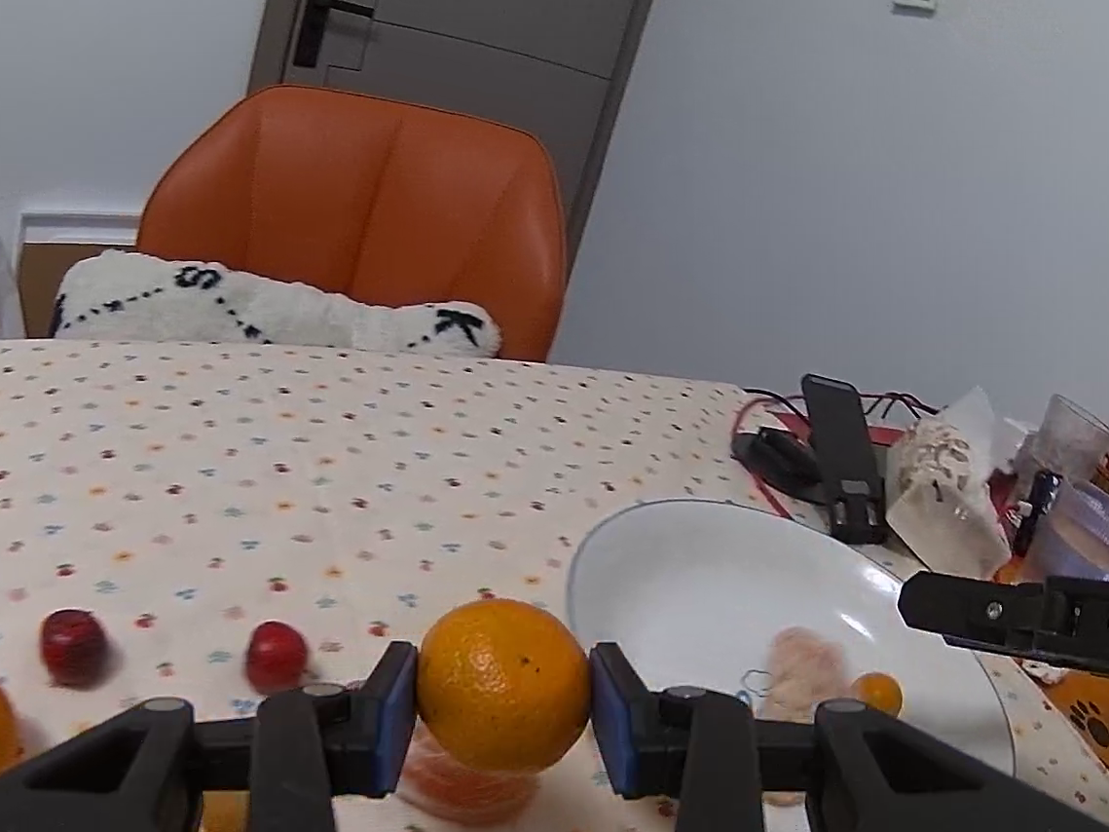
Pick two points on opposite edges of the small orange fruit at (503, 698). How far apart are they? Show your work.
Physical size ~ 3.5 cm
Edge pixels: (503, 599), (503, 771)
Size in pixels = 771 - 599 = 172 px
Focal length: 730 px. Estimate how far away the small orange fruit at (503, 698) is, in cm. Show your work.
Depth = focal length * physical size / size in pixels = 730 * 3.5 / 172 = 14.9 cm
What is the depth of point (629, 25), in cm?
151.6
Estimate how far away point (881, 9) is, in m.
0.910
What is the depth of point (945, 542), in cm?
41.2
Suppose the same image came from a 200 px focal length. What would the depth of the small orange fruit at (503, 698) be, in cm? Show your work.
Depth = focal length * physical size / size in pixels = 200 * 3.5 / 172 = 4.1 cm
